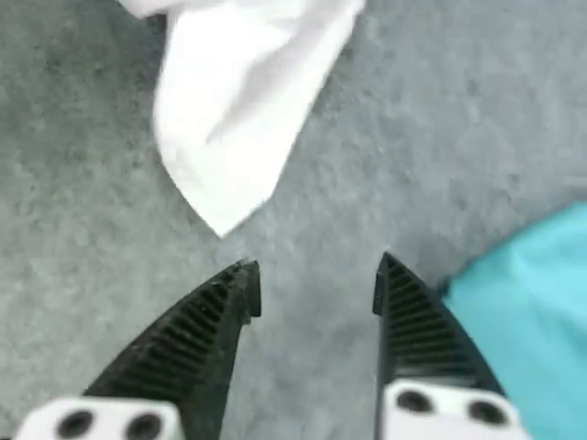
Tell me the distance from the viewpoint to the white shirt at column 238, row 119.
Depth: 0.159 metres.
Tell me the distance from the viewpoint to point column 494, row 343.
Depth: 0.189 metres.
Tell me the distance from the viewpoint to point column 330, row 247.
Depth: 0.184 metres.
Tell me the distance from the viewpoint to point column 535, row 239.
Depth: 0.190 metres.
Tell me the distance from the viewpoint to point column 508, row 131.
Depth: 0.186 metres.
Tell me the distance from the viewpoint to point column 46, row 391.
Depth: 0.176 metres.
